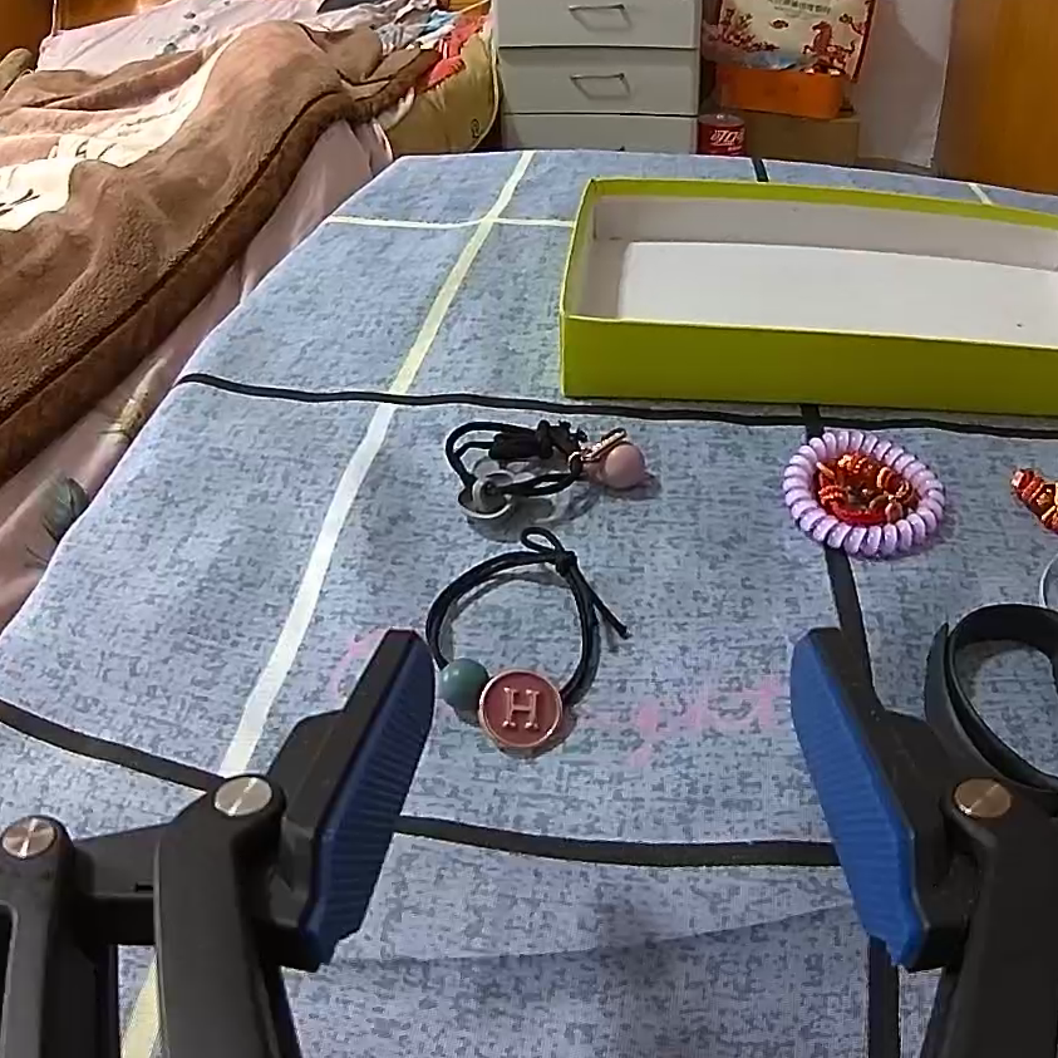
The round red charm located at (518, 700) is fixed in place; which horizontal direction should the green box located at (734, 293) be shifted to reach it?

left

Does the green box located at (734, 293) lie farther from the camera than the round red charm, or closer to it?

farther

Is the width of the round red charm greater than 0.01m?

yes

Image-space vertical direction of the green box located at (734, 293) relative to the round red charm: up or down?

up

